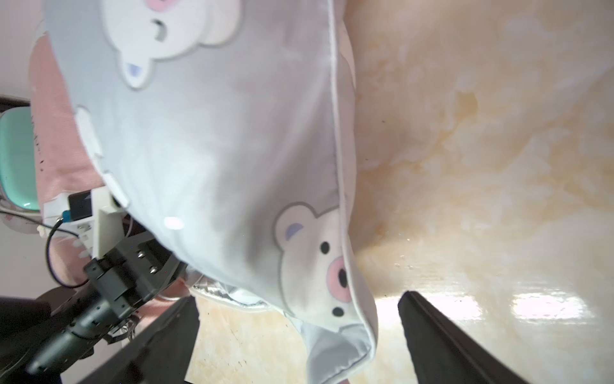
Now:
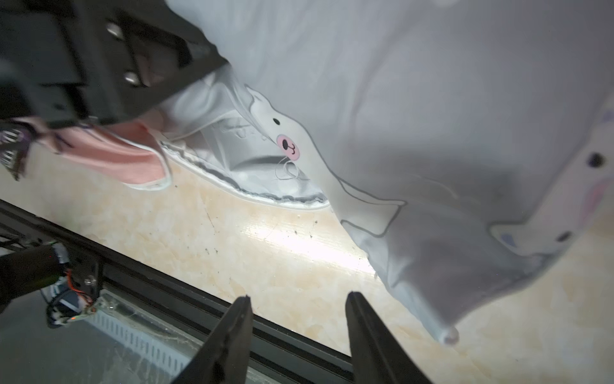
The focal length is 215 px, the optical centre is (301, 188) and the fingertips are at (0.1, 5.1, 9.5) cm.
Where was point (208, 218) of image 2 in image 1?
[232, 333]
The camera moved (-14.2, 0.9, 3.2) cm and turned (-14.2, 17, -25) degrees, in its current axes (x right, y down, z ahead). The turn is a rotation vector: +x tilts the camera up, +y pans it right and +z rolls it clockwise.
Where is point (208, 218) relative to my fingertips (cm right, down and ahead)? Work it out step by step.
In image 1: (232, 333)
Lens distortion: small
Corrected for the turn = (232, 333) rotated by (14.2, -17, 25) degrees = (116, 228)
Shift in x = 116 − 208 = -92 px
Pixels from centre = 116 − 301 = -185 px
Depth = (focal length × move right − pixels from centre × move ahead) / shift = (215 × (-14.2) − (-185) × 3.2) / (-92) = (-3053 − (-592)) / (-92) = -2461 / (-92) = 26.8 cm
Right of the camera ≈ -11.5 cm
Down from the camera ≈ 3.5 cm
From the fingertips = (right, down, depth) − fingertips = (-11.5, 3.5, 26.8) − (0.1, 5.1, 9.5) = (-11.6, -1.6, 17.3) cm
Would closing now pinch that exact spot? no
